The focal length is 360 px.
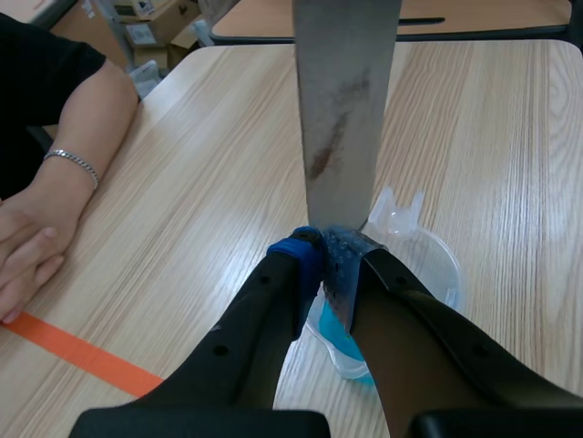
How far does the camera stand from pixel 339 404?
0.245 meters

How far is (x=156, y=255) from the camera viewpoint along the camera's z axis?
366 millimetres

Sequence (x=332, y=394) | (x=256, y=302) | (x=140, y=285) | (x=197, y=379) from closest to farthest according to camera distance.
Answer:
(x=197, y=379) → (x=256, y=302) → (x=332, y=394) → (x=140, y=285)

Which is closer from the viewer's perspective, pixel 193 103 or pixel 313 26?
pixel 313 26

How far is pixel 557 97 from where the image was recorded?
38.8 cm

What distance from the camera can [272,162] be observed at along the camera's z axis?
0.416 meters

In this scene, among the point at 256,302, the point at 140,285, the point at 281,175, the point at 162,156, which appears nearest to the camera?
the point at 256,302

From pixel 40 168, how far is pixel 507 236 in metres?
0.499

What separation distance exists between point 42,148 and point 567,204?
64.9 centimetres

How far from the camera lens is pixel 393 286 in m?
0.084

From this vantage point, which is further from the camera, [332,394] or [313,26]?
[332,394]

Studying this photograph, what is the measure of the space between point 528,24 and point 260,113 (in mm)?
386

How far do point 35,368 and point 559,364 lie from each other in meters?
0.414

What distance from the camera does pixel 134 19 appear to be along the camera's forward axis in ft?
6.239

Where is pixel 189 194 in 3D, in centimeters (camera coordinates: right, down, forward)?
(-12.2, -3.6, 41.3)

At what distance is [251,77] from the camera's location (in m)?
0.548

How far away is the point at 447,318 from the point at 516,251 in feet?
0.859

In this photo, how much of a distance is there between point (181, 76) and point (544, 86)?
521mm

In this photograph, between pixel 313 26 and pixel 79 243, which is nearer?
pixel 313 26

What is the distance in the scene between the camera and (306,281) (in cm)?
10.6

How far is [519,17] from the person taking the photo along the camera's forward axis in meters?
0.501

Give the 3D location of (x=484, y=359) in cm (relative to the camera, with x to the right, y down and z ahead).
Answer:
(3.3, 2.3, 6.2)

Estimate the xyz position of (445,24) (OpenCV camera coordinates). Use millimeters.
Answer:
(226, -301, 530)
